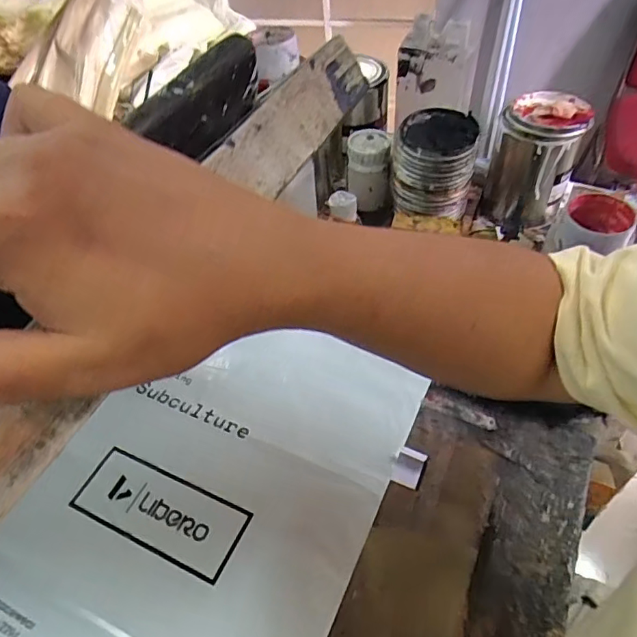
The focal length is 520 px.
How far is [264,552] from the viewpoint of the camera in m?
0.49

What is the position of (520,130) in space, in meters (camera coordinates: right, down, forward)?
(0.260, -0.242, 0.665)

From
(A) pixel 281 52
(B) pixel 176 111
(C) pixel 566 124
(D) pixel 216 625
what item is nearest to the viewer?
(B) pixel 176 111

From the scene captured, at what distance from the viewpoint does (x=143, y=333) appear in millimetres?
170

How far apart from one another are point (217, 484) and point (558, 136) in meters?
0.58

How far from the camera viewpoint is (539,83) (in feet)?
7.59

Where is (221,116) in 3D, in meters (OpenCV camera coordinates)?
(-0.052, -0.109, 0.279)

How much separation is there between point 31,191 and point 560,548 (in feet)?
1.66

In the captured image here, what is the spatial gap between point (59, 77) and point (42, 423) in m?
1.50

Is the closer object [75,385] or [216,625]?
[75,385]

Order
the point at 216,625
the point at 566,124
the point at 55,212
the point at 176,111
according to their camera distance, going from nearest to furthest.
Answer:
the point at 55,212
the point at 176,111
the point at 216,625
the point at 566,124

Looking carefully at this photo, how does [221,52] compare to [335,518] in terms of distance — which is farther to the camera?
[335,518]

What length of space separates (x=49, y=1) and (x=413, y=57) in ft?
4.91

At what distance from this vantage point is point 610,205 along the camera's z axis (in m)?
0.65

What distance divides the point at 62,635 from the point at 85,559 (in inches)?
2.50

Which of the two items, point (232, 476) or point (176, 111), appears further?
point (232, 476)

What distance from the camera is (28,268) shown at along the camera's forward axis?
0.524ft

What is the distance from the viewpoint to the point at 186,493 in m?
0.53

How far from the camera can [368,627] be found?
0.45m

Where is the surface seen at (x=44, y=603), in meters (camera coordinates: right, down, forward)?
(-0.250, 0.260, 0.470)

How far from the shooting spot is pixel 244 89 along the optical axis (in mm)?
289

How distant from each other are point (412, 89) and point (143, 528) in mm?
654

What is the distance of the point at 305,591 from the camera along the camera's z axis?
1.528ft
